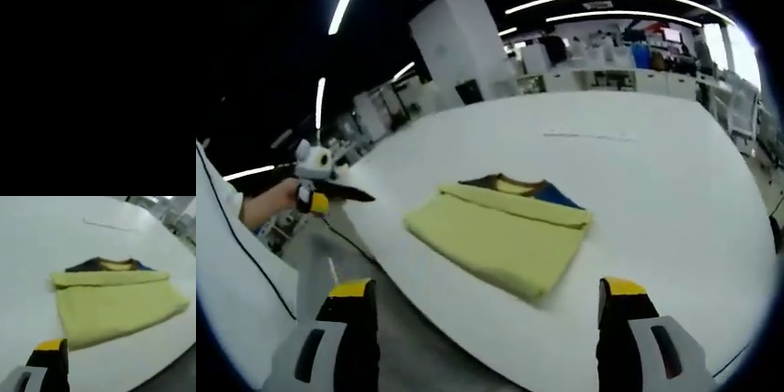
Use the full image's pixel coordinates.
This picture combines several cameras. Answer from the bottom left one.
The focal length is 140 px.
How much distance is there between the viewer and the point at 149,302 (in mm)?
334

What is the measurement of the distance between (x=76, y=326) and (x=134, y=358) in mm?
125

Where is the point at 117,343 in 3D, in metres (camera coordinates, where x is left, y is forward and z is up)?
(-0.034, 0.248, -0.096)

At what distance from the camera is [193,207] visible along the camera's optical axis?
2.762m

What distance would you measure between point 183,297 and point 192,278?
212mm

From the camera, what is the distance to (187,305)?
0.354m

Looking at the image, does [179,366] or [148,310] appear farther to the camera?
[148,310]

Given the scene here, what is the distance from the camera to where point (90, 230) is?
0.482m

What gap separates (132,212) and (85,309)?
0.884 meters

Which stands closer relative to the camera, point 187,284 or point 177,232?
point 187,284

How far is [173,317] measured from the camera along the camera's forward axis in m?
0.323

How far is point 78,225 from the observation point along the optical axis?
1.588 ft

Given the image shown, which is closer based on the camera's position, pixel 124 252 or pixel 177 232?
pixel 124 252

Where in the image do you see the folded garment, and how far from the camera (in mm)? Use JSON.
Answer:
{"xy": [114, 305], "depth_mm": 300}

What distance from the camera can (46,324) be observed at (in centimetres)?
23.6

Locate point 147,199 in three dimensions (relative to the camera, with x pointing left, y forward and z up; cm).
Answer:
(-95.3, 234.8, 213.3)

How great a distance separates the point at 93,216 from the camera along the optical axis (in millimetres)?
576

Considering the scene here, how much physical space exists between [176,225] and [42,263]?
3.737 meters
